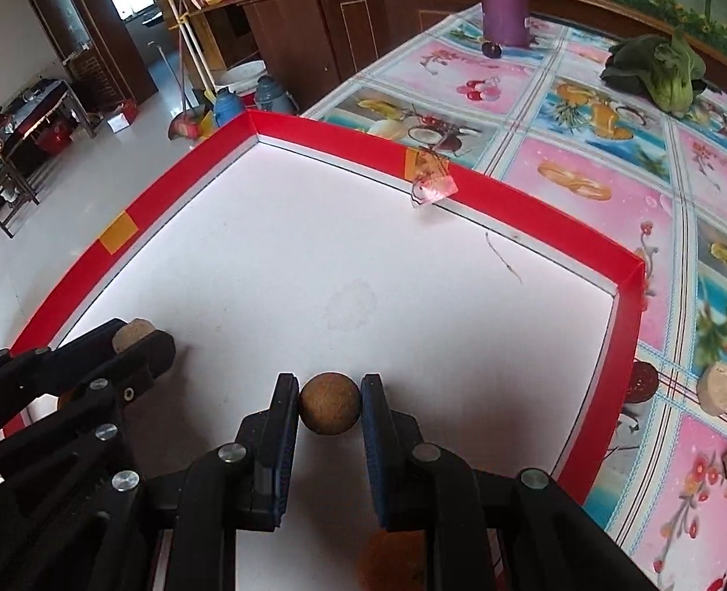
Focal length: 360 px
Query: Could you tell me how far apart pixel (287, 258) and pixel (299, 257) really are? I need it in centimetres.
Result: Approx. 0.6 cm.
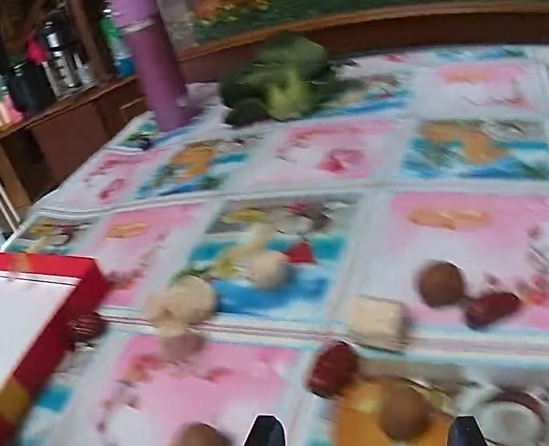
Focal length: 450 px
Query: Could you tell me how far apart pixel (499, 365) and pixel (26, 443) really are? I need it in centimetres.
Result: Approx. 28.0 cm.
